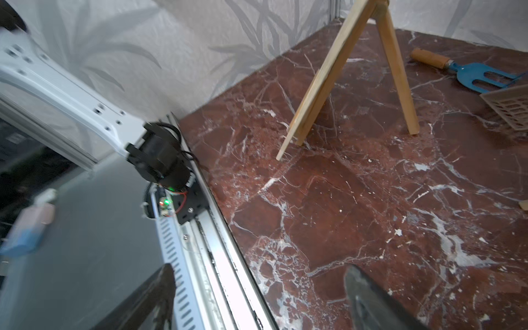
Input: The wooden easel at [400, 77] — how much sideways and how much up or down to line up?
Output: Right by 227 millimetres and up by 74 millimetres
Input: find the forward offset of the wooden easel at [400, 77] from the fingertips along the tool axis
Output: Approximately 265 millimetres
